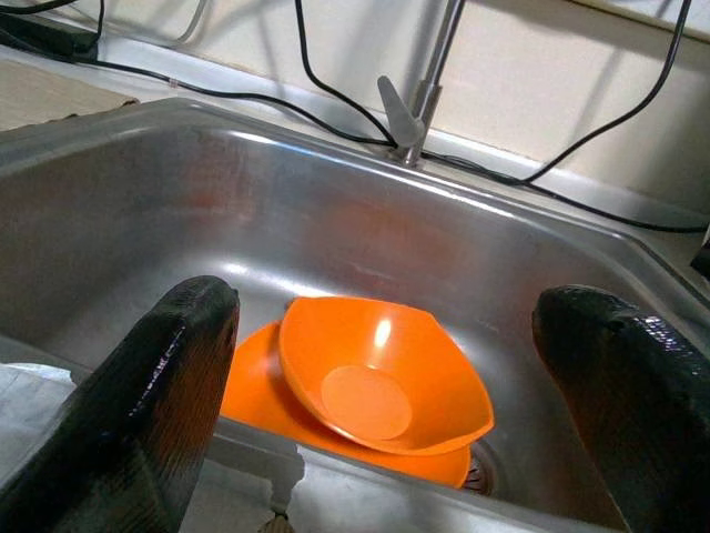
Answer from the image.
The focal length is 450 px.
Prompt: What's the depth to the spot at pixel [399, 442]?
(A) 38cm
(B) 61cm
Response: A

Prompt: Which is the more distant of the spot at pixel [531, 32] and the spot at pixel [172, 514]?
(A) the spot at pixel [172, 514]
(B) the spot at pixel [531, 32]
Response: B

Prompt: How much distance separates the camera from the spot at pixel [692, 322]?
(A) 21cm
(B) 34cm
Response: B

